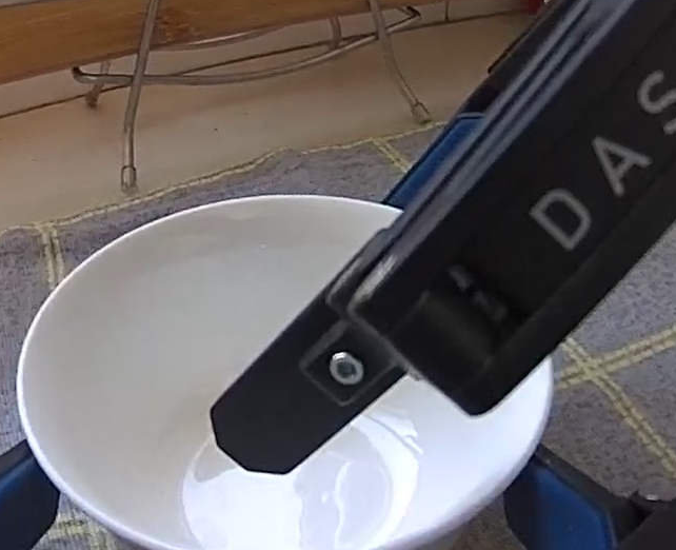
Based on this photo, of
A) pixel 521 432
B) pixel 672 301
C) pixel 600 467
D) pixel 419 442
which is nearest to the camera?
pixel 521 432

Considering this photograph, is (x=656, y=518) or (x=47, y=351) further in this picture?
(x=47, y=351)

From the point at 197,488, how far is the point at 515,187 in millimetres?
115

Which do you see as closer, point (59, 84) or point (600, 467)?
point (600, 467)

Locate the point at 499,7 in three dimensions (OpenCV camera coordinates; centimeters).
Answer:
(11.1, -17.9, 50.5)

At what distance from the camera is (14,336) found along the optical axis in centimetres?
25.1

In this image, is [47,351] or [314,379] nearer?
[314,379]

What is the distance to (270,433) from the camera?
0.119 metres

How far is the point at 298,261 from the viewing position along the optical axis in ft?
0.643

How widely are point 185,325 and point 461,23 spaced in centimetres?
37.5

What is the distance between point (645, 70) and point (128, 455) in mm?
128

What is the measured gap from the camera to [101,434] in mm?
155

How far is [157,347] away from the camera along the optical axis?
178mm

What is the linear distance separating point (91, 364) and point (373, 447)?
6.4cm

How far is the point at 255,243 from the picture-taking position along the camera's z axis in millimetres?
195

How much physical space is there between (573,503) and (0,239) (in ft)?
0.818

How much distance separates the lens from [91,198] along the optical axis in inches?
12.62

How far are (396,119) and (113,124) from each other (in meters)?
0.140

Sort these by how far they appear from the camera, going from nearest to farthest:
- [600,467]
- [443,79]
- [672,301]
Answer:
1. [600,467]
2. [672,301]
3. [443,79]

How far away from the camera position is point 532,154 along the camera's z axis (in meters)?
0.075

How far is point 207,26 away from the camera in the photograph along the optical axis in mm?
325

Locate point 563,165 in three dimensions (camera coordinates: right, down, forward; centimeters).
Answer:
(2.2, -1.0, 7.4)

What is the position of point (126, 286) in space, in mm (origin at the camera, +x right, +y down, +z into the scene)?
(-49, 3, 178)
